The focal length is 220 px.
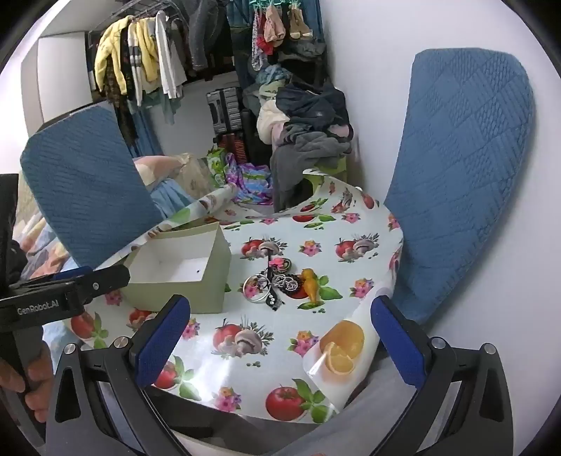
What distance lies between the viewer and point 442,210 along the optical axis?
31.6 centimetres

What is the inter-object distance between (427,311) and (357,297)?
162mm

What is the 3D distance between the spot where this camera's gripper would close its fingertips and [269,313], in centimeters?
31.1

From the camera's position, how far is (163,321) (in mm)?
81

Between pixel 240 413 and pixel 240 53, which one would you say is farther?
pixel 240 53

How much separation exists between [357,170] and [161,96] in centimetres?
174.6

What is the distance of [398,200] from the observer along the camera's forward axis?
19.54 inches

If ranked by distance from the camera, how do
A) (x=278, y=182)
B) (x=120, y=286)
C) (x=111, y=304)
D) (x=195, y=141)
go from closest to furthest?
1. (x=120, y=286)
2. (x=111, y=304)
3. (x=278, y=182)
4. (x=195, y=141)

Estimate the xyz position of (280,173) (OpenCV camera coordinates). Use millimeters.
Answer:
(9, -286, 989)

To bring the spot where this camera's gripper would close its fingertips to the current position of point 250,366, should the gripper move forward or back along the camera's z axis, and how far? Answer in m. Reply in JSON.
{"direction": "forward", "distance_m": 0.205}

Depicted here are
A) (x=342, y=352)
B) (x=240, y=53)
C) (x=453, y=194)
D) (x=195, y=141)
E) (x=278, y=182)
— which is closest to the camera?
(x=342, y=352)

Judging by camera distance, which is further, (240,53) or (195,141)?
(195,141)

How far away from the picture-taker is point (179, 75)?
3.652ft

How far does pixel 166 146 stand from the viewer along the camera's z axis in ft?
7.46

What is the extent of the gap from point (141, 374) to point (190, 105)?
2577 millimetres

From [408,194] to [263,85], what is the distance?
149.5 centimetres

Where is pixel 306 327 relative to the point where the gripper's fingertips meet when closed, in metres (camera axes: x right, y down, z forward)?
(0.051, 0.142, 0.254)

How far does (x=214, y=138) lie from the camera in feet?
5.57

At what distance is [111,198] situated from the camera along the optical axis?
17.88 inches

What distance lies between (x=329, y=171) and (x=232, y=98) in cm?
118.5

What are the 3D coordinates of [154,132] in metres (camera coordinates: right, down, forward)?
(-1.538, -1.265, 2.125)

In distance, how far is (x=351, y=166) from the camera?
117.3 centimetres

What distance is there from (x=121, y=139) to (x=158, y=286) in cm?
46.8

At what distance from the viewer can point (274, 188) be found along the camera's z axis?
116.6cm

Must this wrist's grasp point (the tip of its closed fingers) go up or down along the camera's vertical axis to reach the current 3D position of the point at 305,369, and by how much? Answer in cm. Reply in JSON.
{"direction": "down", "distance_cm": 14.1}

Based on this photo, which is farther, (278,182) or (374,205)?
(278,182)

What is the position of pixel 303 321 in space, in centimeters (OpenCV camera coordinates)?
(4.7, 16.9, 39.4)
